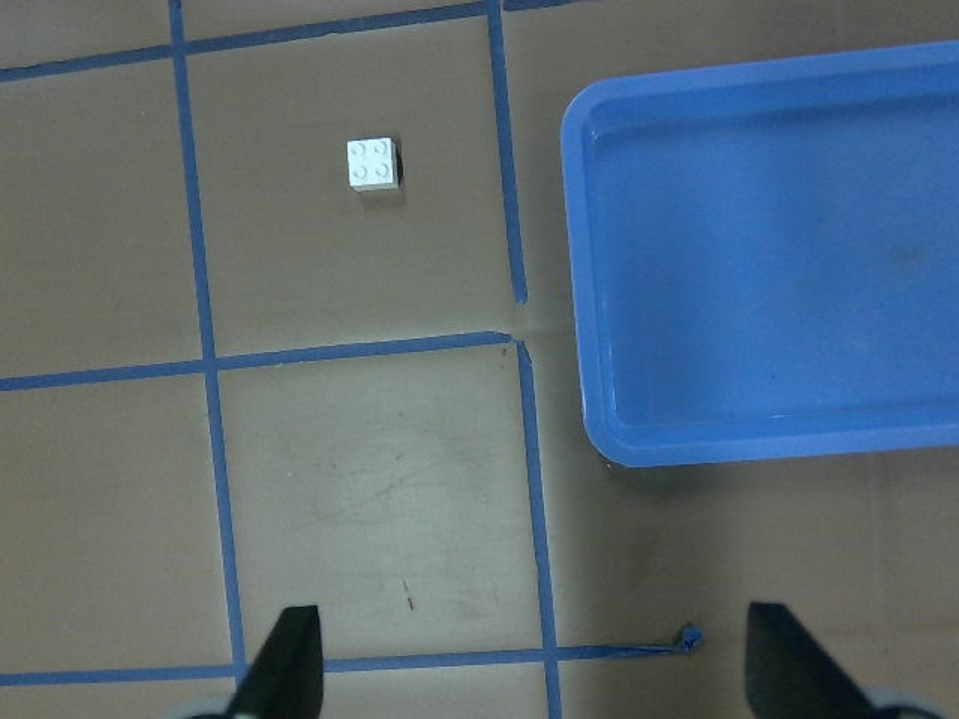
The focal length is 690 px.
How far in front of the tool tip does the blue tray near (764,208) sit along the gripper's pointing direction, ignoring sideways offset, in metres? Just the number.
0.347
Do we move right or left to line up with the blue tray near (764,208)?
right
